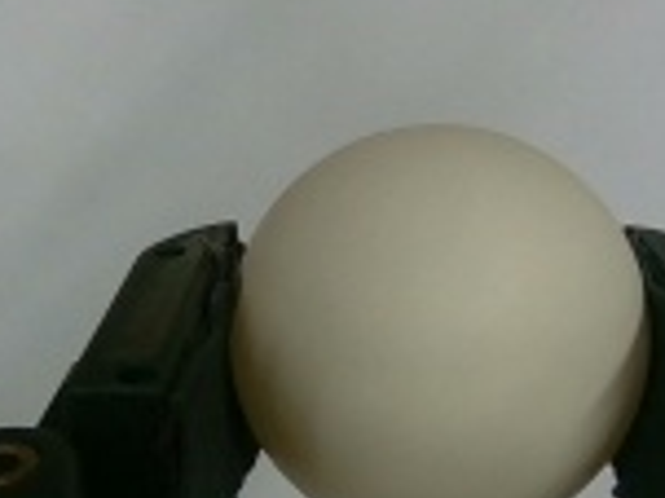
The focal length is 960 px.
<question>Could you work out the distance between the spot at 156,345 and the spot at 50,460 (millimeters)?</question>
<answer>Best guess: 14 millimeters.</answer>
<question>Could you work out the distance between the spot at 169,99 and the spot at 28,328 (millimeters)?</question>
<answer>Best guess: 75 millimeters.</answer>
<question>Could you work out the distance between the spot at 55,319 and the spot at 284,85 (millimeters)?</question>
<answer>Best guess: 91 millimeters.</answer>
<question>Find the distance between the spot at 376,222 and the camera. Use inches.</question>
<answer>Close to 3.5 inches.</answer>
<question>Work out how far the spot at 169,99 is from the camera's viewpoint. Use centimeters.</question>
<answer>Roughly 27.6 centimeters.</answer>
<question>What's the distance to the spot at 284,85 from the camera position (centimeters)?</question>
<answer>Roughly 27.6 centimeters.</answer>
